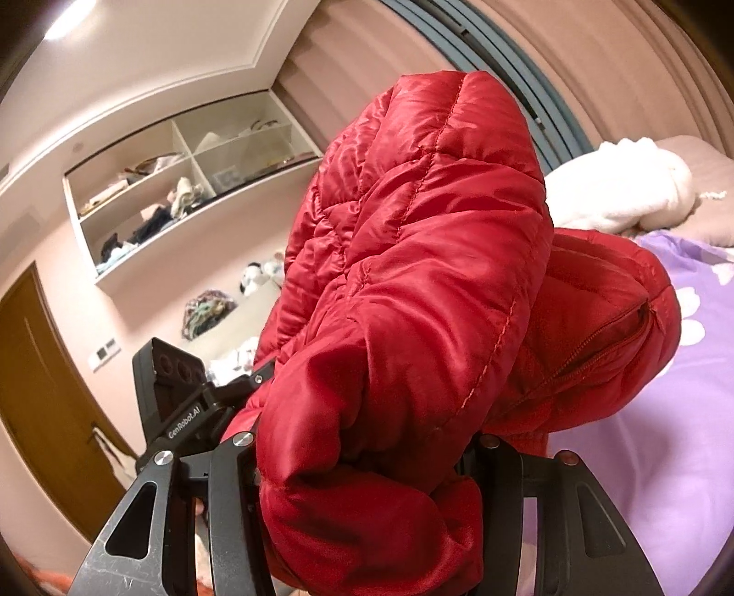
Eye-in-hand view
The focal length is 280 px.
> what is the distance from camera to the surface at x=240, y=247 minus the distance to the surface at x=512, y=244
About 141.9 cm
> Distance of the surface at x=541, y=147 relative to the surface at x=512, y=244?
About 121.8 cm
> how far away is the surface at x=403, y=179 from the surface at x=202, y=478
About 12.5 cm
